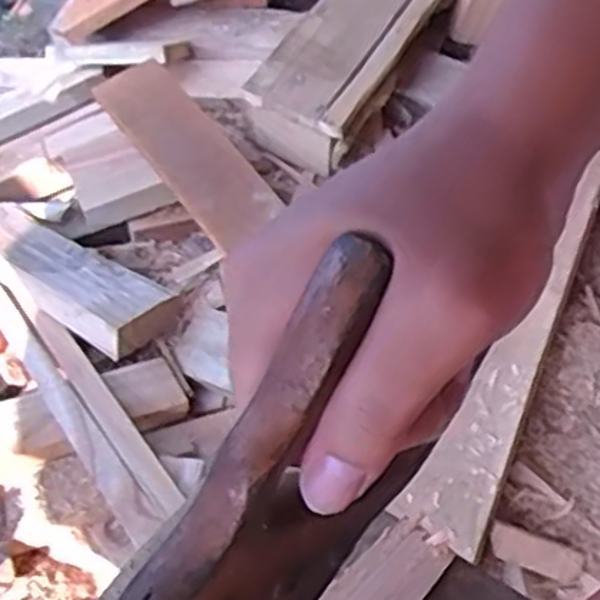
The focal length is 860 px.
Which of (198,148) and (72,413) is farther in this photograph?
(198,148)

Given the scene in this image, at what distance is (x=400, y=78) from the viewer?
134.4 centimetres

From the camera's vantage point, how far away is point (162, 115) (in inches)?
54.63

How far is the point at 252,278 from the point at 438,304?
5.5 centimetres

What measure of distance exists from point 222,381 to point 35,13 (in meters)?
1.101

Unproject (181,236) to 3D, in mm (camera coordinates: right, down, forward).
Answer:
(-177, -94, 1284)

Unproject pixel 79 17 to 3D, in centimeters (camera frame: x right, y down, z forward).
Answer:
(-40.1, -51.2, 158.0)

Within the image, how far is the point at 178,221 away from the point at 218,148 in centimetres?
17.0

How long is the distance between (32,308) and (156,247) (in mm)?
201

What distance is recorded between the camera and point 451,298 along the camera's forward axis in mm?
215

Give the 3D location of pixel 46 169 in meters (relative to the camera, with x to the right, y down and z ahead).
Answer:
(-0.419, -0.215, 1.426)

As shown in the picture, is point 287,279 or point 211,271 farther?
point 211,271

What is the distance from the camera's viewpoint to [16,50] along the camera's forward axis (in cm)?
179.8

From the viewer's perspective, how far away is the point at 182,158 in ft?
4.362

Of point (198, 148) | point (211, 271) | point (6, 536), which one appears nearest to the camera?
point (6, 536)

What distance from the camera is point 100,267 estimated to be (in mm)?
1179

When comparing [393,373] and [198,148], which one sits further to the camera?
[198,148]

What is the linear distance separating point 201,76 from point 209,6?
131 mm

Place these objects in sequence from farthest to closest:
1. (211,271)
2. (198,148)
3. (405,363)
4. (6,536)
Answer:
(198,148), (211,271), (6,536), (405,363)

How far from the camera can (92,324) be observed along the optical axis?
109.1cm

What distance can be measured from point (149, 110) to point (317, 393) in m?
1.219

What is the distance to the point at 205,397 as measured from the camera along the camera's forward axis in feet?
3.564

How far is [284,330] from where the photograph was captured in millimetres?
235
